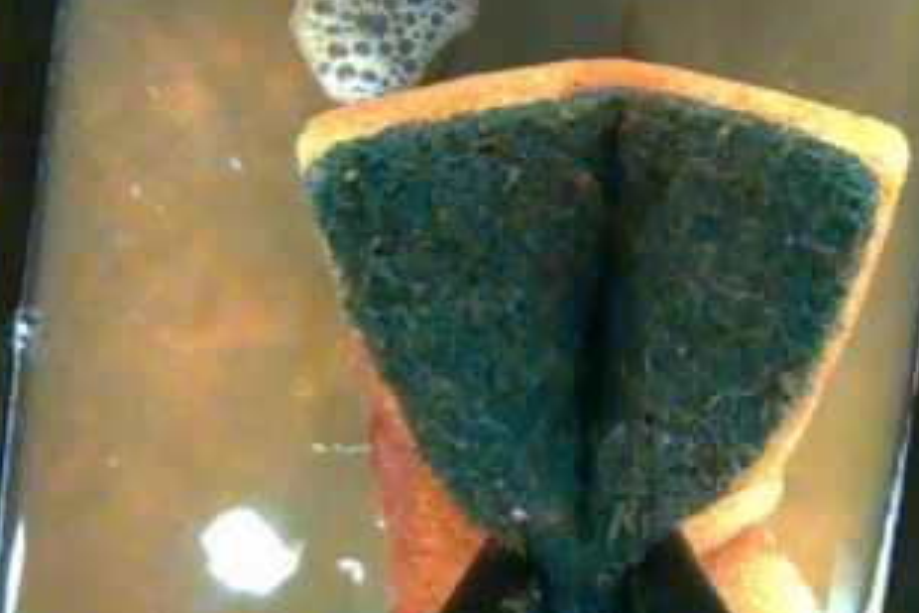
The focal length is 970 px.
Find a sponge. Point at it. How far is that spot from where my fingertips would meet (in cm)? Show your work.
Where the fingertips would meet: pixel (572, 561), depth ≈ 9.5 cm
Sponge: pixel (605, 221), depth ≈ 8.6 cm
Forward = object depth - fingertip depth = 8.6 - 9.5 = -0.9 cm
Right of the fingertips ≈ 0.3 cm
Down from the fingertips ≈ -3.3 cm
Distance = sqrt(forward^2 + right^2 + down^2) = sqrt((-0.9)^2 + 0.3^2 + (-3.3)^2) = 3.4 cm
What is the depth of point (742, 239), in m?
0.084
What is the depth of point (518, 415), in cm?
8.2
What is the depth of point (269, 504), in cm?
18.4
